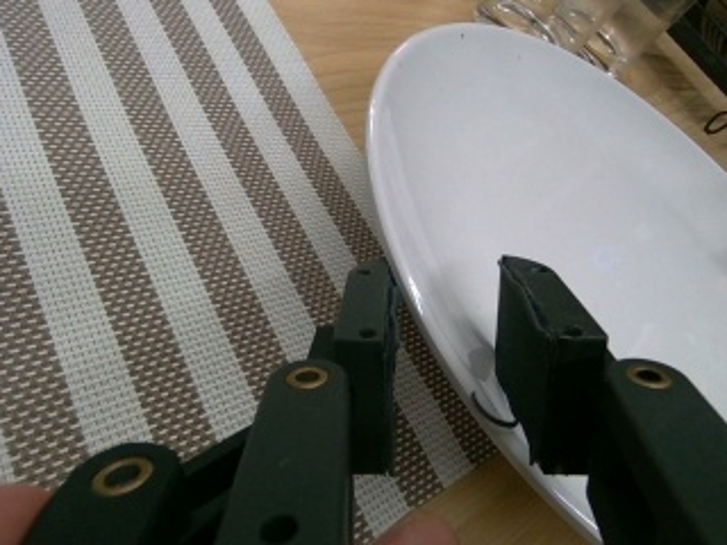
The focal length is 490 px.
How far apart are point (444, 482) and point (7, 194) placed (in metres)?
0.127

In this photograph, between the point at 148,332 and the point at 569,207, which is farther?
the point at 569,207

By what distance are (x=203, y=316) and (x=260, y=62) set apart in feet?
0.351

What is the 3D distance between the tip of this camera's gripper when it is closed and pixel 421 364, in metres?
0.035

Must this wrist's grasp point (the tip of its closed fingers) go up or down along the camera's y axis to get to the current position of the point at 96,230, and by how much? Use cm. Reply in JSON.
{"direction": "up", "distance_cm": 1.8}

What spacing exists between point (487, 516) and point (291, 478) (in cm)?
9.2

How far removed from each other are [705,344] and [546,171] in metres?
0.091

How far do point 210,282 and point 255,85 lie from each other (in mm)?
84

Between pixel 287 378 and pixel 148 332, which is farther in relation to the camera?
pixel 148 332

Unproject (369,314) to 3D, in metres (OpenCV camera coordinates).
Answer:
(0.001, 0.007, 0.081)

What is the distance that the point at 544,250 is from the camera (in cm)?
17.9

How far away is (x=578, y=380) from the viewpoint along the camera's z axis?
2.78 inches

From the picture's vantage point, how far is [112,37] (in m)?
0.163

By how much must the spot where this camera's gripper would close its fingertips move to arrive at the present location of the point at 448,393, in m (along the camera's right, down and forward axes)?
(0.006, 0.028, 0.028)

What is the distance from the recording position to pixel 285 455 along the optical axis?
0.056 m

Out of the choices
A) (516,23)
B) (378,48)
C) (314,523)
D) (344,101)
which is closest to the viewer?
(314,523)

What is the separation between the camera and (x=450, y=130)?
0.176m

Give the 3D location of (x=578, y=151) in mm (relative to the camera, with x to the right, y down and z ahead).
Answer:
(94, -53, 209)

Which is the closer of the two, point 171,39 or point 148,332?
point 148,332

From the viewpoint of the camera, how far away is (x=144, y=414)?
0.356 ft

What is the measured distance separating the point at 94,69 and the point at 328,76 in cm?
8.2

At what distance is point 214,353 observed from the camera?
0.397 ft

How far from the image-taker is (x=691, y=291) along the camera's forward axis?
191mm

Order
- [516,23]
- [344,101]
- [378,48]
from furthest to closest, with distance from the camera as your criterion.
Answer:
[516,23] → [378,48] → [344,101]

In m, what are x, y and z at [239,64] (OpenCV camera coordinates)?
(-0.044, -0.074, 0.180)

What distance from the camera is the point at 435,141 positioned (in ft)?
0.554

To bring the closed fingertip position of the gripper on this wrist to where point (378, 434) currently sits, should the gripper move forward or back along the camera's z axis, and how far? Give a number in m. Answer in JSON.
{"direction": "back", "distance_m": 0.035}
